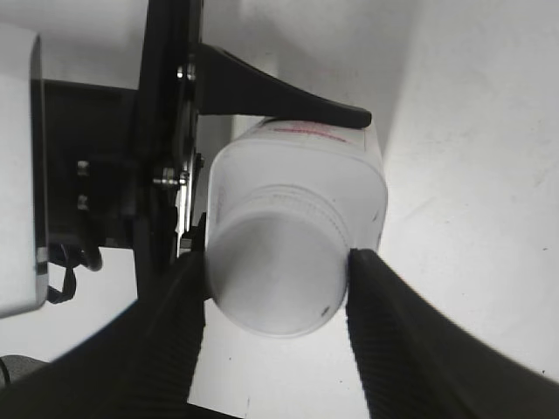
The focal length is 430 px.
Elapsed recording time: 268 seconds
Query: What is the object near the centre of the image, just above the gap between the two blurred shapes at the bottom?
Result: A rounded white object resembling a cap
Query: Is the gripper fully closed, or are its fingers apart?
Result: The gripper is partly open, with its two fingers apart.
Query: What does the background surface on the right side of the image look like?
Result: A plain, light grey surface
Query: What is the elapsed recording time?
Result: The elapsed recording time is 268 seconds.
